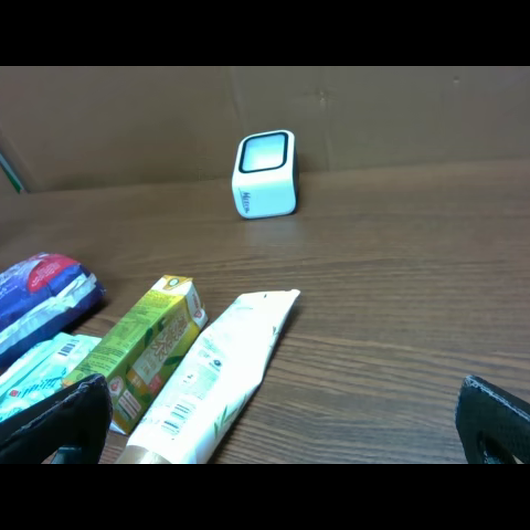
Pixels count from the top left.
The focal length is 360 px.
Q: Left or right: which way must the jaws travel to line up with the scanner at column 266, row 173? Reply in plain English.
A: The scanner at column 266, row 173 lies to the gripper's left.
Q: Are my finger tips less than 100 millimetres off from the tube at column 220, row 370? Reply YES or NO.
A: NO
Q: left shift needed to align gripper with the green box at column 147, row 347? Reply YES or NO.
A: YES
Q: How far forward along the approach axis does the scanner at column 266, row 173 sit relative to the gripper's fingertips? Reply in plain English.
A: Only counting the approach direction, the scanner at column 266, row 173 is forward of the fingertip plane by 439 millimetres.
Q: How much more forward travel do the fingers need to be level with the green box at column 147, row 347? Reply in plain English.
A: Along the gripper's pointing direction, the green box at column 147, row 347 lies ahead of the fingertips by 168 millimetres.
